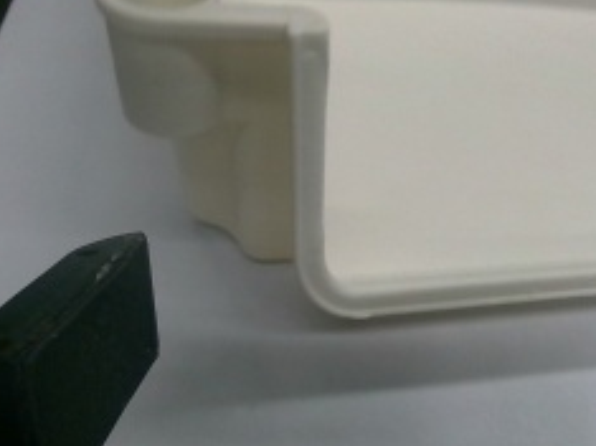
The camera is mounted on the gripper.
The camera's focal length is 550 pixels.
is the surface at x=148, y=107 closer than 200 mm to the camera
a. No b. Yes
b
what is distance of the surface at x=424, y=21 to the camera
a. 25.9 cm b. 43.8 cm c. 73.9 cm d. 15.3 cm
a
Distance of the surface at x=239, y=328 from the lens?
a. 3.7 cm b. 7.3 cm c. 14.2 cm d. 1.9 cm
c
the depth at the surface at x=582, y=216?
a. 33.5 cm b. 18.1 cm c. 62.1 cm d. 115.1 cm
b
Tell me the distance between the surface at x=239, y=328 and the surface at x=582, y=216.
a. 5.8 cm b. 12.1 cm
b
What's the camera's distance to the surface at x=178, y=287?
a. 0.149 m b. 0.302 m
a
